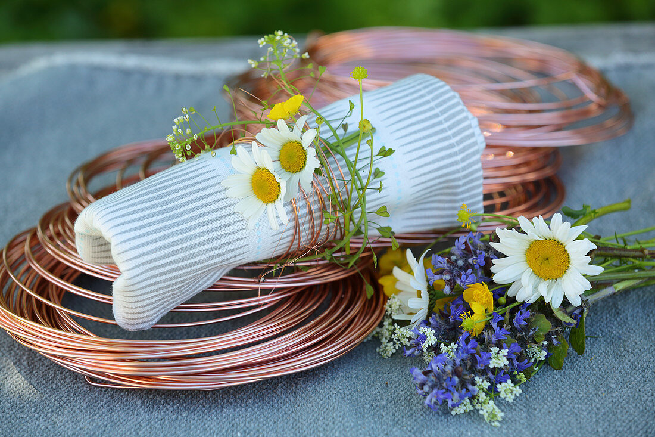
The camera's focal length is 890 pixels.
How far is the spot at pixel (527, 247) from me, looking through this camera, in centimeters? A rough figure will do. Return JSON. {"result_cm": 36}
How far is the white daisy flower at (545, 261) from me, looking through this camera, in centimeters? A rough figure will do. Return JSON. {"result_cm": 36}
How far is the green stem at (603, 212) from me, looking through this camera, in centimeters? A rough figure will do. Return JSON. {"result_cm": 41}
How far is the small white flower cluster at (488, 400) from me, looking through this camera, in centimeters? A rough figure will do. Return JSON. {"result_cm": 36}
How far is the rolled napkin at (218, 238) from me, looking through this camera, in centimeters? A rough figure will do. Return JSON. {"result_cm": 37}
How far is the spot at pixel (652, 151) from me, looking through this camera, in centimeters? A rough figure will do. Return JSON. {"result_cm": 54}
